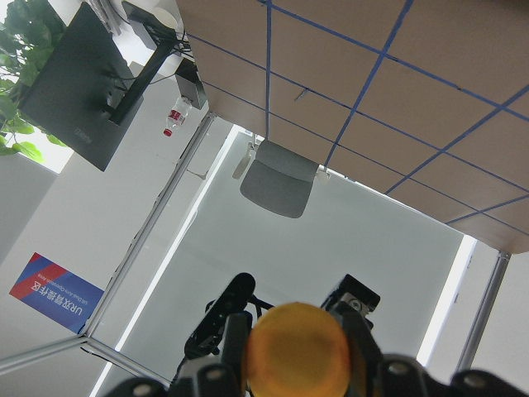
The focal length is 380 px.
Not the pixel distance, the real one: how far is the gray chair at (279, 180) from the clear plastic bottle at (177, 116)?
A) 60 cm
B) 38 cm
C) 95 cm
C)
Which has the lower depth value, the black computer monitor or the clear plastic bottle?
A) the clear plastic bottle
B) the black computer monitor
B)
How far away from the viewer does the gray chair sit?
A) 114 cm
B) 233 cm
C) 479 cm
B)
